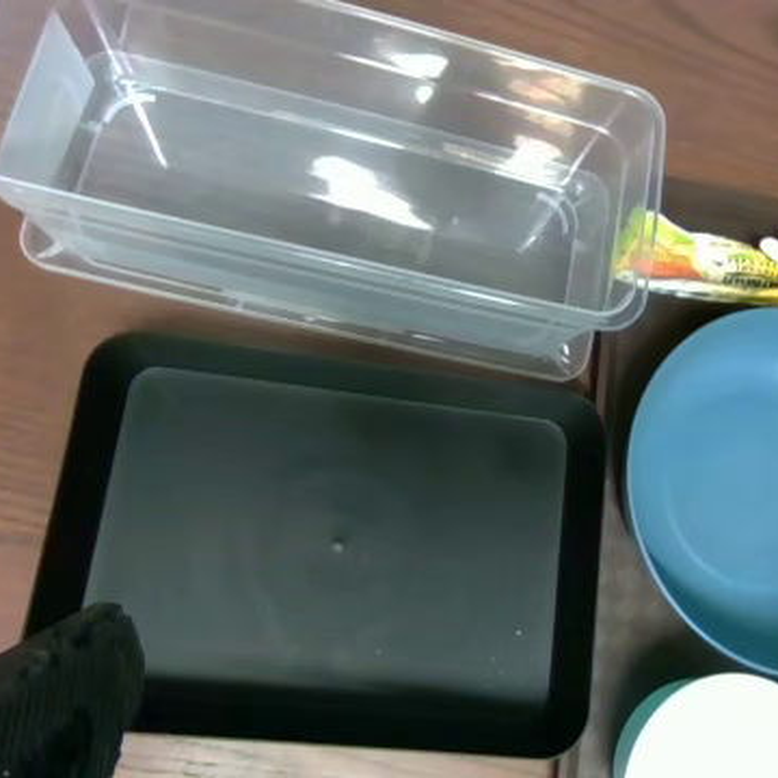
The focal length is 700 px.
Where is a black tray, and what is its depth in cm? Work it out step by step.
Position in the image: (327, 515)
Opposite edges: (53, 520), (595, 593)
Size in the image = sqrt((595 - 53)^2 + (593 - 520)^2) = 547 px
True size ≈ 28.7 cm
Depth = focal length * true size / size in the image = 700 * 28.7 / 547 = 36.7 cm
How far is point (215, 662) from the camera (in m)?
0.358
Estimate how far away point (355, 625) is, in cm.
37.4
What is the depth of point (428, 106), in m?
0.401
